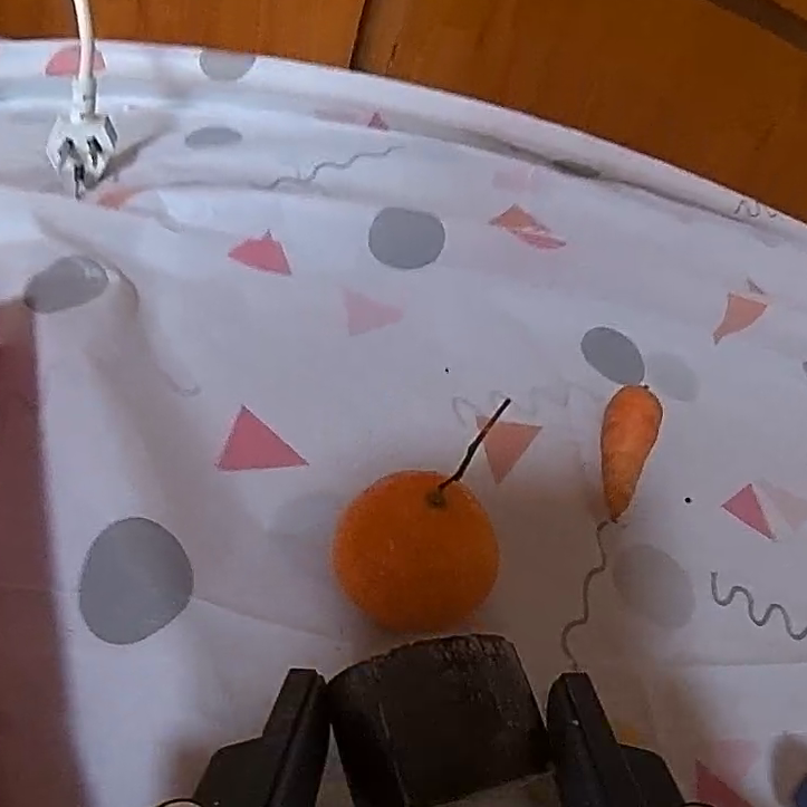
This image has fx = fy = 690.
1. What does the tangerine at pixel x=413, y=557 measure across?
Roughly 3.9cm.
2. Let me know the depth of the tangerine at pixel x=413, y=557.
I'd say 15.7cm.
